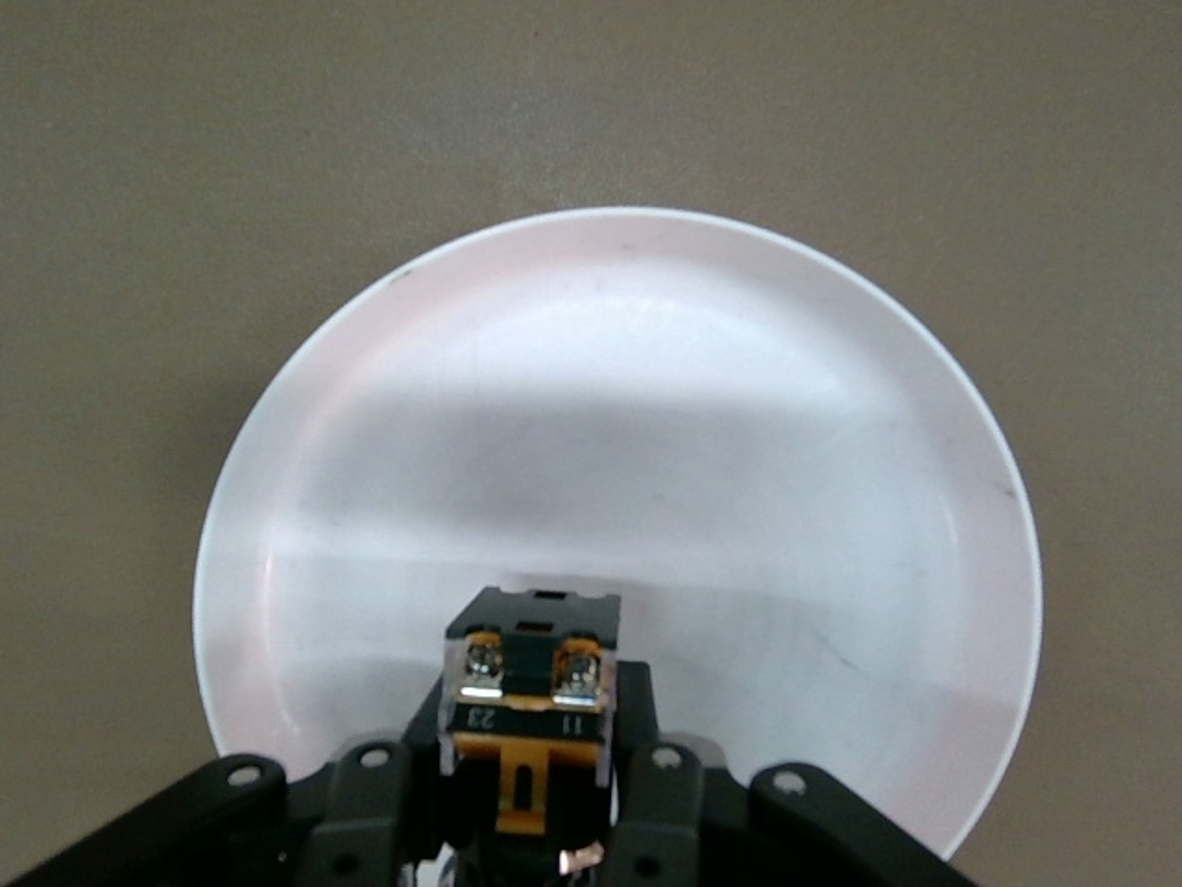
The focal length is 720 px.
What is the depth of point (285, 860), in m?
0.104
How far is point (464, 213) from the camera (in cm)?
16.4
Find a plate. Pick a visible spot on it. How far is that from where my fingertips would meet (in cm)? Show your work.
Where the fingertips would meet: pixel (548, 706), depth ≈ 16.4 cm
Plate: pixel (662, 407), depth ≈ 16.4 cm
Ahead = object depth - fingertip depth = 16.4 - 16.4 = 0.0 cm
Right of the fingertips ≈ 2.6 cm
Down from the fingertips ≈ -6.9 cm
Total distance = √(ahead² + right² + down²) = √(0.0² + 2.6² + (-6.9)²) = 7.4 cm
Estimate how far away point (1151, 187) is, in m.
0.165
